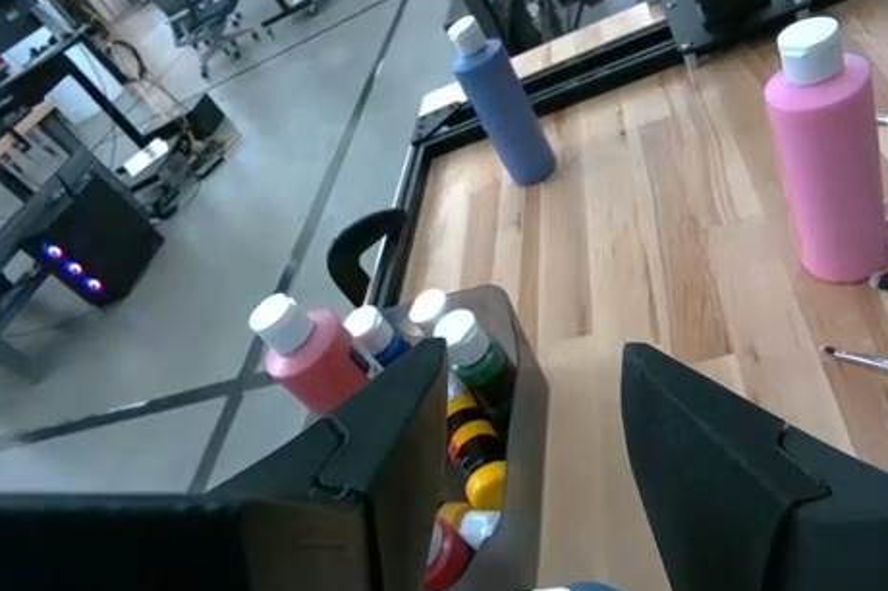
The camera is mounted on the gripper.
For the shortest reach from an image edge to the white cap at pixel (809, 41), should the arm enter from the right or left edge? right
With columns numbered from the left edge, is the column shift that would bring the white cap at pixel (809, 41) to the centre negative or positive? negative
